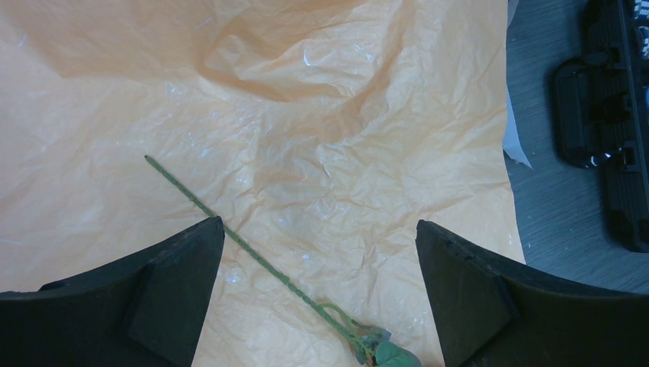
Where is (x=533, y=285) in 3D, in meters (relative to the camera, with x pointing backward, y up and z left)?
(-0.074, -0.023, -0.047)

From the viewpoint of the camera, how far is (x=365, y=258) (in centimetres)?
35.0

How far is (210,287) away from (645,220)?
1.501 ft

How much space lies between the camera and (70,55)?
0.307m

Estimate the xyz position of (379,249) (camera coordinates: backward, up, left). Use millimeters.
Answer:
(-353, -70, -59)

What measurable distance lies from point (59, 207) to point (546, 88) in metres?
0.565

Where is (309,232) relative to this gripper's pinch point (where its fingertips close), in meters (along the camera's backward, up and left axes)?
(-0.193, -0.031, 0.011)

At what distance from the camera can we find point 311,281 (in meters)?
0.337

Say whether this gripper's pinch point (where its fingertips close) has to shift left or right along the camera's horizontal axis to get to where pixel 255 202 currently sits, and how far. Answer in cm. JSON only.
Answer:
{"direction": "left", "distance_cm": 6.7}

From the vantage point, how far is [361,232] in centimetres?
35.2

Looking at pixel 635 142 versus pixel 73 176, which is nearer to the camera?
pixel 73 176

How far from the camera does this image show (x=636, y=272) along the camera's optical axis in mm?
404

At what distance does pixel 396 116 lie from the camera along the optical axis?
1.101 ft

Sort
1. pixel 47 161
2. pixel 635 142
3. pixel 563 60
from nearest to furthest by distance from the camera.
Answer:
1. pixel 47 161
2. pixel 635 142
3. pixel 563 60

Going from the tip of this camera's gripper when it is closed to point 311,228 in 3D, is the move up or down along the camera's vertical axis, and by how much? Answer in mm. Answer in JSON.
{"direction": "down", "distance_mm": 28}

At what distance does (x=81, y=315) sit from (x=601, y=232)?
1.699 feet

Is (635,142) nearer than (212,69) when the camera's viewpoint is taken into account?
No

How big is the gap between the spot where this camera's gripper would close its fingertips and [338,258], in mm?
205

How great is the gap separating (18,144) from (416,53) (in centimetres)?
39.0

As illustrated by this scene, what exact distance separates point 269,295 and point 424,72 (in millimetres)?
271

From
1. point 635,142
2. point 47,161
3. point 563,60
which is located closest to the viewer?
point 47,161

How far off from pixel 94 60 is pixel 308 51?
0.667 feet

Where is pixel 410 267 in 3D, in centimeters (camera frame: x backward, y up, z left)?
(-35.6, -9.0, -9.4)

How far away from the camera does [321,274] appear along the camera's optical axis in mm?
340

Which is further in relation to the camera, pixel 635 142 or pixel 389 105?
pixel 635 142

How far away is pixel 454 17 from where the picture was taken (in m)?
0.327

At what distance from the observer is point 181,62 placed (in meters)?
0.325
